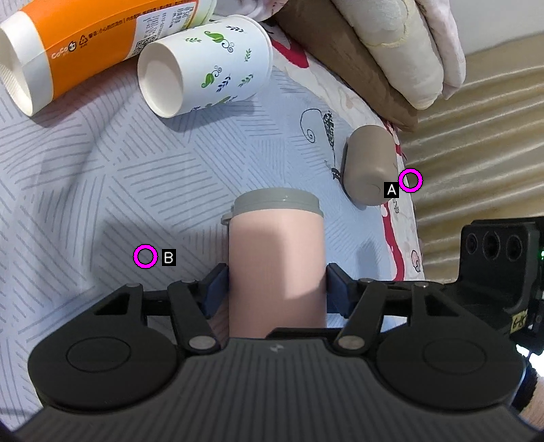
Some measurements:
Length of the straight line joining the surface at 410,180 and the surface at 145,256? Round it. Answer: around 117cm
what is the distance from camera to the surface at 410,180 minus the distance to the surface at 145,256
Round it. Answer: around 92cm
